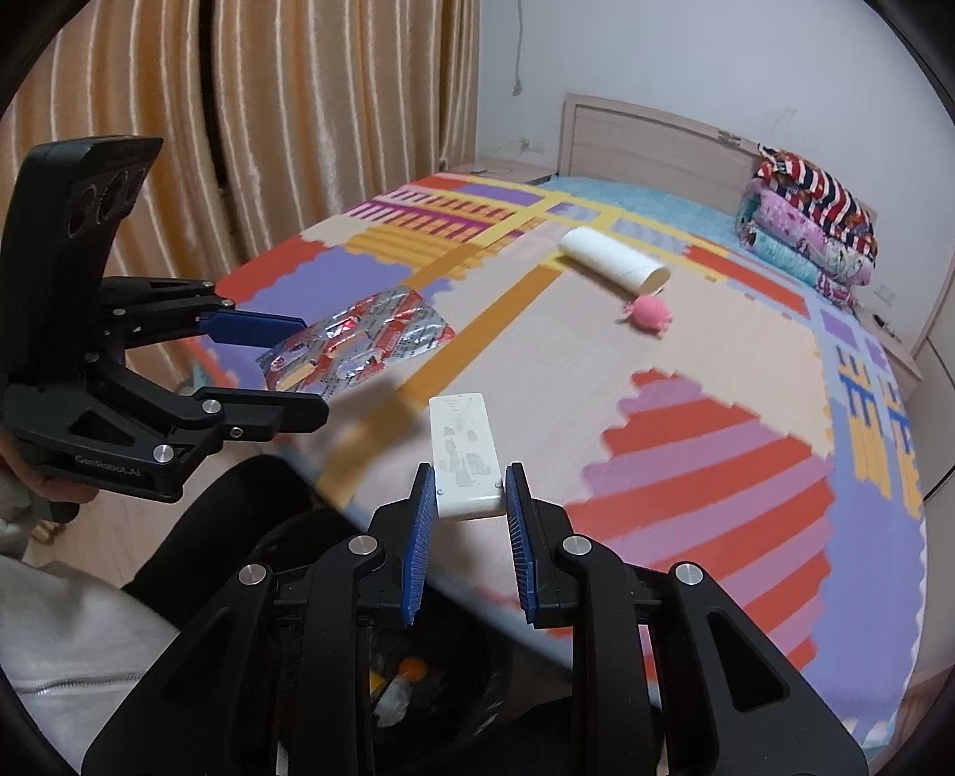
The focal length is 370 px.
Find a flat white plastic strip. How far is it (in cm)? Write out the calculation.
Position in the image: (466, 460)
Edge pixels: (432, 460), (496, 453)
Apparent span = √((496 - 432)² + (460 - 453)²) = 64 px
Real span ≈ 2.3 cm
Depth = focal length × real span / apparent span = 370 × 2.3 / 64 = 13.3 cm
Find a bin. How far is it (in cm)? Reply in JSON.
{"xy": [394, 681], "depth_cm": 29.8}
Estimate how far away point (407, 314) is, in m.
0.173
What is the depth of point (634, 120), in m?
1.387
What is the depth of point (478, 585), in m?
0.156
